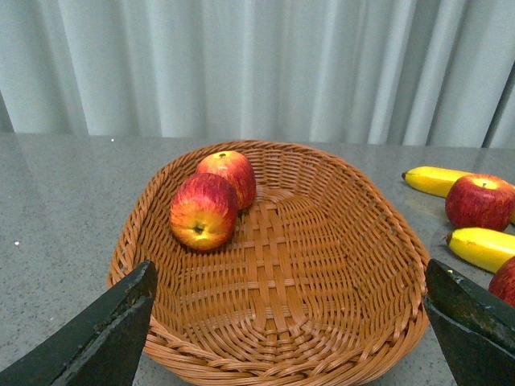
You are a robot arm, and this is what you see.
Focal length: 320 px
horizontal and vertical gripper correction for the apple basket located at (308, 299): Right 3.5 cm, down 14.0 cm
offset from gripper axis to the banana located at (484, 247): Right 22.0 cm, down 13.4 cm
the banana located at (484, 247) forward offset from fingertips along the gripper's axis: 17.5 cm
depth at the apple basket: 27.0 cm
